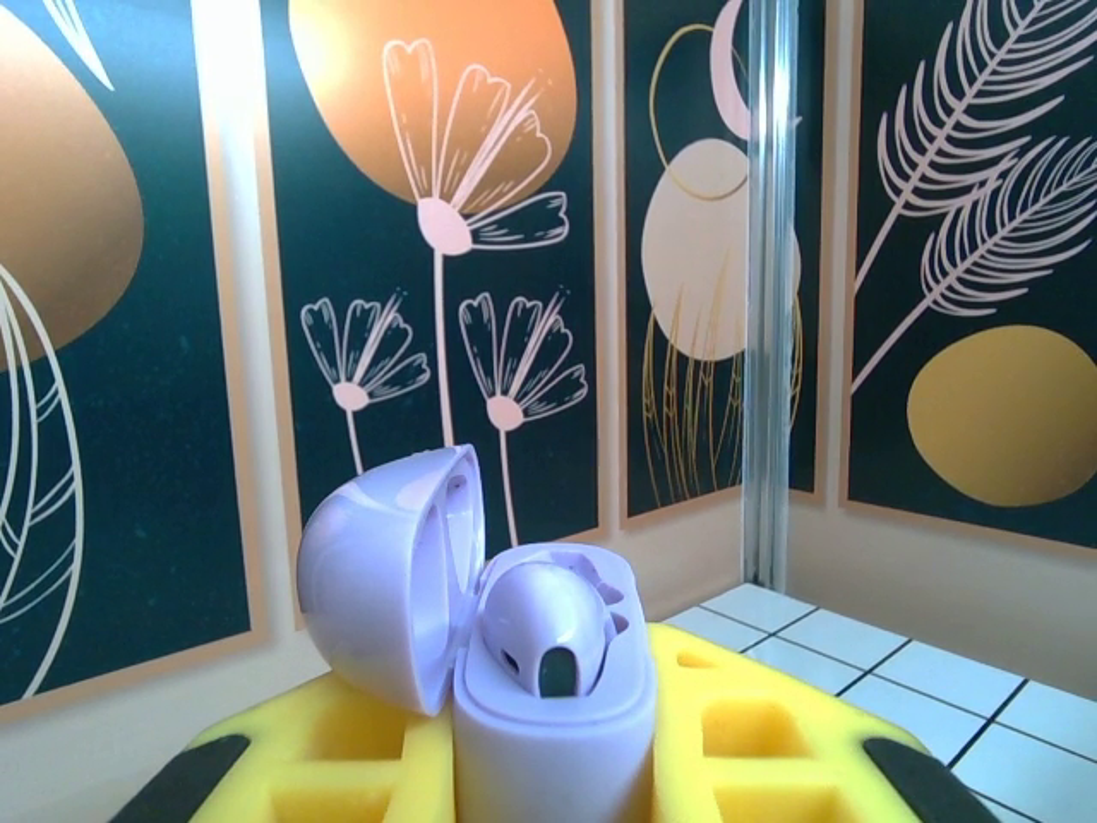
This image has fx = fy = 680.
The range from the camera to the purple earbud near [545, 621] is 7 cm.
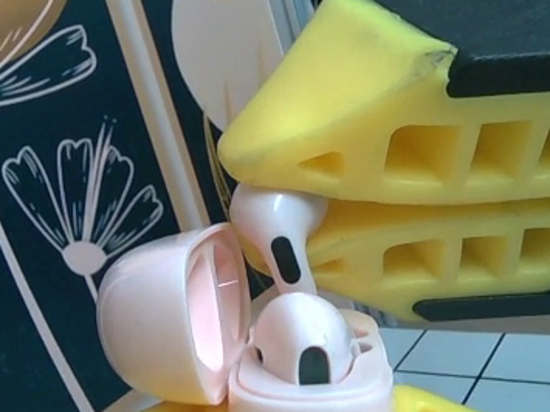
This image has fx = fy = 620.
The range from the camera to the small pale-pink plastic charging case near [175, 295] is 7 cm.
